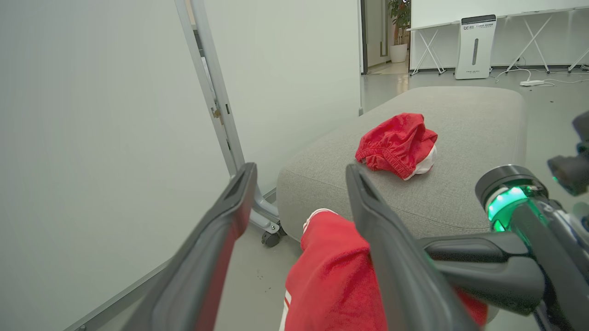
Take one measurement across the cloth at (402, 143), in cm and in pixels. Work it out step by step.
True size ≈ 14.1 cm
Opposite edges: (367, 133), (436, 154)
Size in pixels = √((436 - 367)² + (154 - 133)²) = 72 px
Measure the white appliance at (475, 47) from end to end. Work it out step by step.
True size ≈ 69.2 cm
Opposite edges: (472, 78), (479, 16)
Size in pixels = √((479 - 472)² + (78 - 16)²) = 62 px
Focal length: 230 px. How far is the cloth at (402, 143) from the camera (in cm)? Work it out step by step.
Distance = focal length · true size / size in pixels = 230 · 14.1 / 72 = 45.0 cm
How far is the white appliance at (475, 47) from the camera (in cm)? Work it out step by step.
Distance = focal length · true size / size in pixels = 230 · 69.2 / 62 = 256.7 cm
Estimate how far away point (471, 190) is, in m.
0.41
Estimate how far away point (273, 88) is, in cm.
92.4
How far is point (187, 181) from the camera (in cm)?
73.8
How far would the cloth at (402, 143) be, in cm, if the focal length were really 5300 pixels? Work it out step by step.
Distance = focal length · true size / size in pixels = 5300 · 14.1 / 72 = 1037.9 cm
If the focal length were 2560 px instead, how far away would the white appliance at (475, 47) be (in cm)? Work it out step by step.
Distance = focal length · true size / size in pixels = 2560 · 69.2 / 62 = 2857.3 cm
